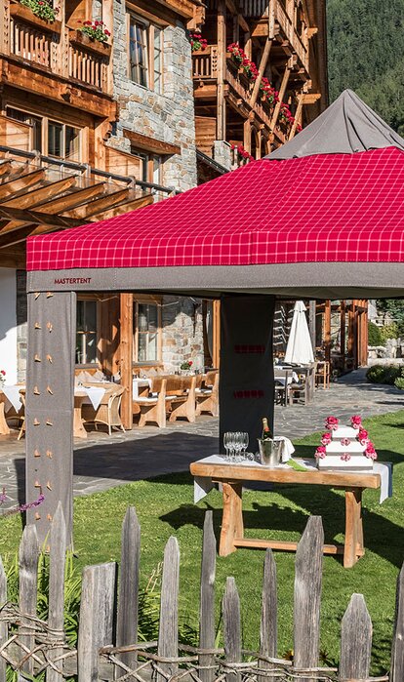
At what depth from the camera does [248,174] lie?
7418 millimetres

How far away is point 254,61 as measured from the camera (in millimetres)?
28906

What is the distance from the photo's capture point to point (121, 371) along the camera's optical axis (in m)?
15.6

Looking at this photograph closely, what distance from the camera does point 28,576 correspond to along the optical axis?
361 centimetres

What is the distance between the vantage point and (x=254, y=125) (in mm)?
26156

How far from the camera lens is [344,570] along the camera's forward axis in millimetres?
7016

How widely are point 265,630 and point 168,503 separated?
627 cm

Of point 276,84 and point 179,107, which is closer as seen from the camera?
point 179,107

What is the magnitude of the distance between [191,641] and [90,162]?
46.2 feet

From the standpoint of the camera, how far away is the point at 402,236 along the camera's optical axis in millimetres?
5906

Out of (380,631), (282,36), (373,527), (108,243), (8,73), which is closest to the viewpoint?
(380,631)

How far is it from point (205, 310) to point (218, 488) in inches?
491

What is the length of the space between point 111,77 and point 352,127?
35.8ft

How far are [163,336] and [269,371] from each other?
10.2 m

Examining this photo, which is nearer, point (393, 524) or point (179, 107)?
point (393, 524)

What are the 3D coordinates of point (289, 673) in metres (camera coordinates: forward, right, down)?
(3.17, 0.28, 1.08)

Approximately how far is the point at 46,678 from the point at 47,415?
3.63 metres

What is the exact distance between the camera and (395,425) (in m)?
16.6

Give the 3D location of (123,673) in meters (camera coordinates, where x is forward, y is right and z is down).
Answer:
(3.48, -0.28, 1.19)

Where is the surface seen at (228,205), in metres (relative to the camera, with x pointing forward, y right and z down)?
(7.03, 0.19, -0.98)

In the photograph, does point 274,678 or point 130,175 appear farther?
point 130,175

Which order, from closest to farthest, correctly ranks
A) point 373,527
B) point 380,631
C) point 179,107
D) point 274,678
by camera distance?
point 274,678 < point 380,631 < point 373,527 < point 179,107

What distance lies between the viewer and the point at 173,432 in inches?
613
